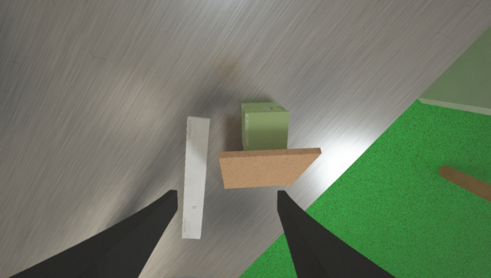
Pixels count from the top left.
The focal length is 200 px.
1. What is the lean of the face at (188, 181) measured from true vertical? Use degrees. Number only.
90
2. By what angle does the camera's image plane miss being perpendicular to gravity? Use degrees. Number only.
20
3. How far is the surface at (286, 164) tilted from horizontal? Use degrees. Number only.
43
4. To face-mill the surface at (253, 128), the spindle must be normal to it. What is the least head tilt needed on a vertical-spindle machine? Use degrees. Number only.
0
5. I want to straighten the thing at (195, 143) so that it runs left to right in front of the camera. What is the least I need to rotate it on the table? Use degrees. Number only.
82
